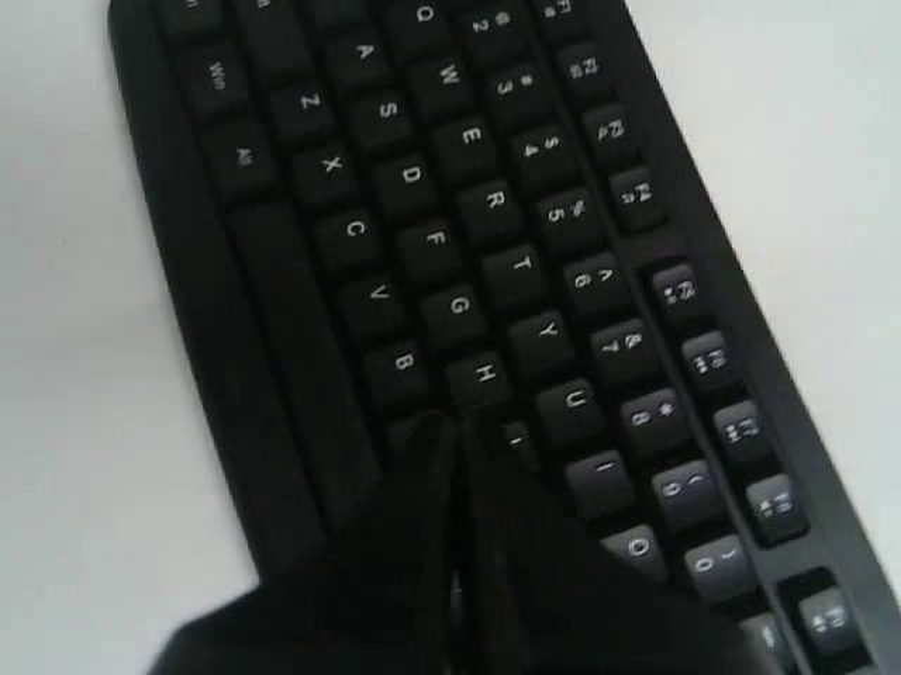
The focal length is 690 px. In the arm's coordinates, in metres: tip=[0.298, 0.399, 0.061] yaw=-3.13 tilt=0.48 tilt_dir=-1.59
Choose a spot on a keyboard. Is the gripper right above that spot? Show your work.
Keyboard: pixel (424, 204)
Where the gripper would land: (447, 471)
Offset right in the picture ≈ -0.007 m
Offset up in the picture ≈ 0.067 m
Picture right, in the arm's axes = (cos(yaw), sin(yaw)) = (cos(-3.13), sin(-3.13)) = (-1.000, -0.012)
Picture up, in the arm's axes = (-sin(yaw), cos(yaw)) = (0.012, -1.000)
Move = offset right · picture right + offset up · picture up = -0.007 · (-1.000, -0.012) + 0.067 · (0.012, -1.000) = (0.008, -0.067) m
New position = tip + move = (0.298, 0.399) + (0.008, -0.067) = (0.306, 0.332) m
Length of the move = √(0.008² + (-0.067)²) = 0.067 m
Lined up (within 0.02 m)? 0.067 ≥ 0.02, so no
